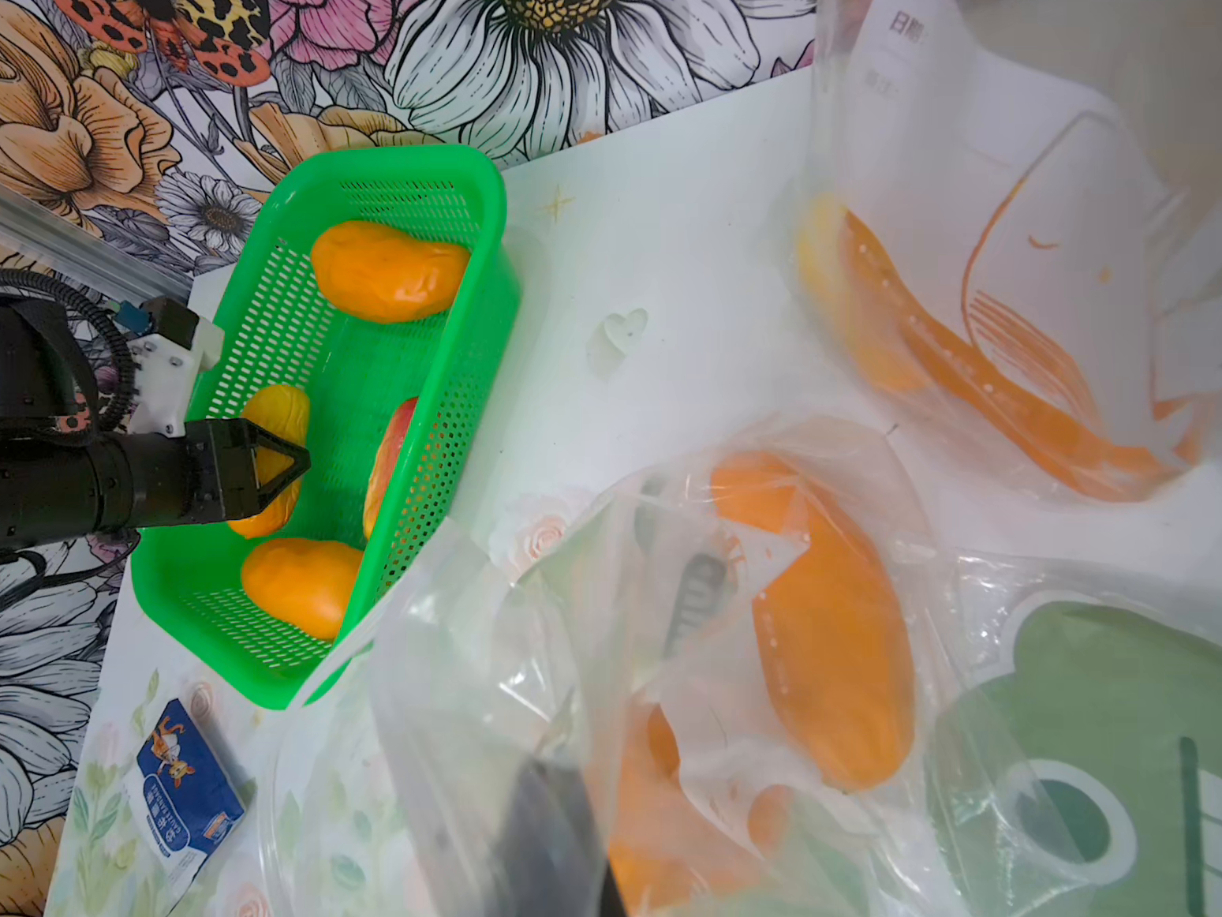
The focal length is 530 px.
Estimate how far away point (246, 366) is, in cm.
46.8
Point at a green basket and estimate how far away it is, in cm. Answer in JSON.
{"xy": [430, 191], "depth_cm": 40.2}
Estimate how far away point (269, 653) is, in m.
0.366
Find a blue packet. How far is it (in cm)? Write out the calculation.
Location: (183, 796)
Edges: (140, 815), (235, 792)
Apparent size = √((235 - 140)² + (815 - 792)²) = 98 px
True size ≈ 8.1 cm
Distance = focal length · true size / apparent size = 530 · 8.1 / 98 = 43.8 cm
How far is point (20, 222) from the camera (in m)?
0.552
